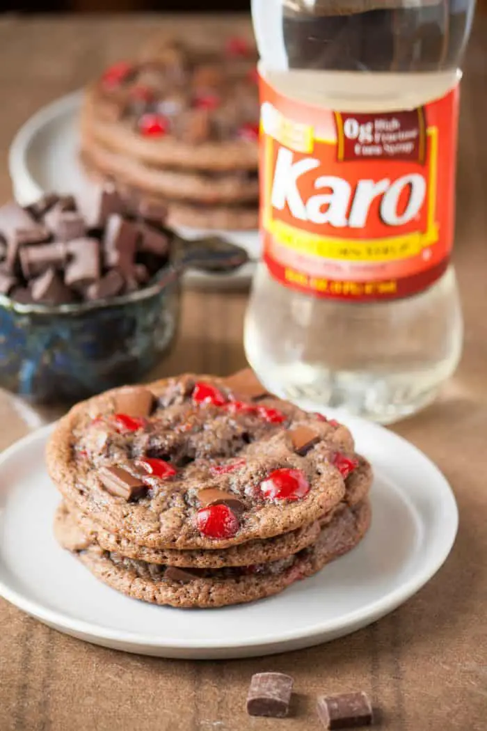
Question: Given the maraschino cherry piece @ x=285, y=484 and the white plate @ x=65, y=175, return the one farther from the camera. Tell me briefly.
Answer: Looks like the white plate.

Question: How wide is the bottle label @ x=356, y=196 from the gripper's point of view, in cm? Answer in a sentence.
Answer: It measures about 6.7 cm.

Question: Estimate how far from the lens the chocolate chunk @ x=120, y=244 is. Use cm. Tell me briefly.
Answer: 63.1 cm from the camera.

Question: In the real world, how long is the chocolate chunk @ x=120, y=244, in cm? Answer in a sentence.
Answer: I'd say 2.1 cm.

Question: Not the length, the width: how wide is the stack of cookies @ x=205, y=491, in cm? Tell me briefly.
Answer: Close to 9.2 cm.

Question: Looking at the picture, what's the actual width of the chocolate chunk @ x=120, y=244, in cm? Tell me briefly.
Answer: Just about 1.1 cm.

